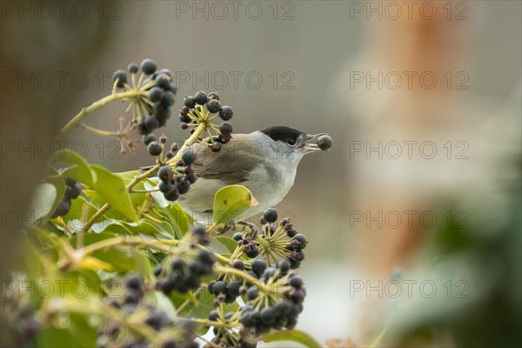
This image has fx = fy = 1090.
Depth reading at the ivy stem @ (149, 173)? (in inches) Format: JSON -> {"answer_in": 20.2}
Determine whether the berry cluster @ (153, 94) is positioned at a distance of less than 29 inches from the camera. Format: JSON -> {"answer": true}
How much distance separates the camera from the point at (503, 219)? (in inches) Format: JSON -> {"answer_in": 18.0}
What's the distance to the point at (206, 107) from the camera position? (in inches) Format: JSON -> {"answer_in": 21.7}
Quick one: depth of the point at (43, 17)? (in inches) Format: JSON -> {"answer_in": 17.6}
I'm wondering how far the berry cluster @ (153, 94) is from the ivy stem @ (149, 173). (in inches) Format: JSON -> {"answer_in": 1.6}
